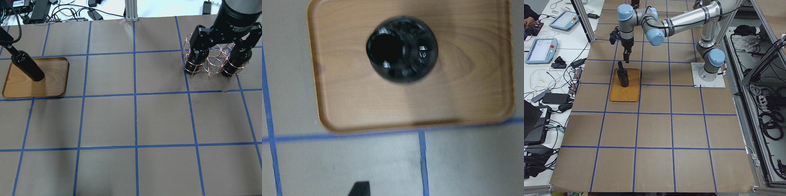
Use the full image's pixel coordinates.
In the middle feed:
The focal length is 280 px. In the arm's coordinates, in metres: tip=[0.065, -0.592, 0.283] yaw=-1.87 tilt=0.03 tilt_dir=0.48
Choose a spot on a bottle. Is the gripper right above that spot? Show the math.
Bottle: pixel (402, 48)
Where the gripper would land: (444, 107)
Gap right in the picture ≈ -0.045 m
Gap up in the picture ≈ 0.085 m
Picture right, in the arm's axes = (cos(yaw), sin(yaw)) = (cos(-1.87), sin(-1.87)) = (-0.295, -0.956)
Picture up, in the arm's axes = (-sin(yaw), cos(yaw)) = (0.956, -0.295)
Move = gap right * picture right + gap up * picture up = -0.045 * (-0.295, -0.956) + 0.085 * (0.956, -0.295) = (0.095, 0.018) m
Target = tip + move = (0.065, -0.592) + (0.095, 0.018) = (0.160, -0.574) m
Length of the move = sqrt(0.095^2 + 0.018^2) = 0.097 m
Lined up (within 0.02 m)? 0.097 >= 0.02, so no
